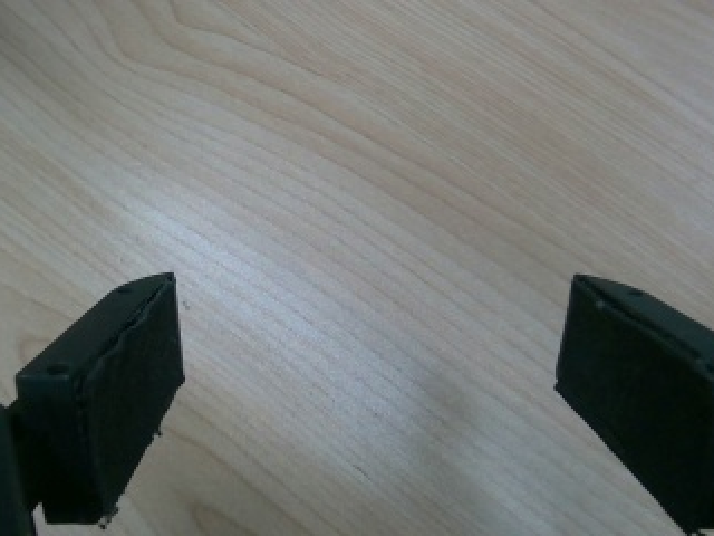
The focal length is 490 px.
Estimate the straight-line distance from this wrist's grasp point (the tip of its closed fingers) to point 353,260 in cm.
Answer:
4.2

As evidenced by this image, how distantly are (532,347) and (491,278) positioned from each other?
2.4 cm

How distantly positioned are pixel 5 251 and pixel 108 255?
0.102ft

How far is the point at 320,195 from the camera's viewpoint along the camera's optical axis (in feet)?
0.528

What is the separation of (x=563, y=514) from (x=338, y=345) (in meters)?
0.076

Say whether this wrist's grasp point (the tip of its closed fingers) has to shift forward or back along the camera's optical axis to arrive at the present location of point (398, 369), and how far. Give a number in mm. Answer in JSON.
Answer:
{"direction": "forward", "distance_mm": 30}

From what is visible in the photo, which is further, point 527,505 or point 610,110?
point 610,110

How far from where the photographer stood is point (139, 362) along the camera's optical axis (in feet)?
0.252

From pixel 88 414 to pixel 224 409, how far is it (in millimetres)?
75

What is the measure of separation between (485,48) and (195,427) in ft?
0.564

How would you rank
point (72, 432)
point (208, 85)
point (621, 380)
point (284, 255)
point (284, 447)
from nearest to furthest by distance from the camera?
1. point (72, 432)
2. point (621, 380)
3. point (284, 447)
4. point (284, 255)
5. point (208, 85)

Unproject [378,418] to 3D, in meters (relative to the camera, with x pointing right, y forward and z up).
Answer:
(0.006, 0.137, -0.042)

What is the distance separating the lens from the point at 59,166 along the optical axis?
154 mm

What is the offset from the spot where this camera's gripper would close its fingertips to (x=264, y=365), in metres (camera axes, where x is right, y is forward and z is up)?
(-0.029, 0.026, -0.022)

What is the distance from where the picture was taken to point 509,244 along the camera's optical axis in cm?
16.2

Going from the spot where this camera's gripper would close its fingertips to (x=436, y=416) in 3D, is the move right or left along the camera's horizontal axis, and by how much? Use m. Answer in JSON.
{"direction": "right", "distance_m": 0.021}

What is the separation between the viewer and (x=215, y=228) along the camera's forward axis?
152mm

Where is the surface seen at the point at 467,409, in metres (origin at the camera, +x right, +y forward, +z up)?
(0.031, 0.141, -0.041)

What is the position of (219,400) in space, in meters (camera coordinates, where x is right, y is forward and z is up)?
(-0.039, 0.134, -0.037)

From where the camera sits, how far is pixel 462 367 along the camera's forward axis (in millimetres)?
146

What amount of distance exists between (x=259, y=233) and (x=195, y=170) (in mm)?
32

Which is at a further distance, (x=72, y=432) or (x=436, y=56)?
(x=436, y=56)

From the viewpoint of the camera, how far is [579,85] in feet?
0.624

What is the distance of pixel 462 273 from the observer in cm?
15.7

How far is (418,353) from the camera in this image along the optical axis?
0.146 m

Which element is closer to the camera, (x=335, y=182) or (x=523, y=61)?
(x=335, y=182)

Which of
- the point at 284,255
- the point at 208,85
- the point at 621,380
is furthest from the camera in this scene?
the point at 208,85
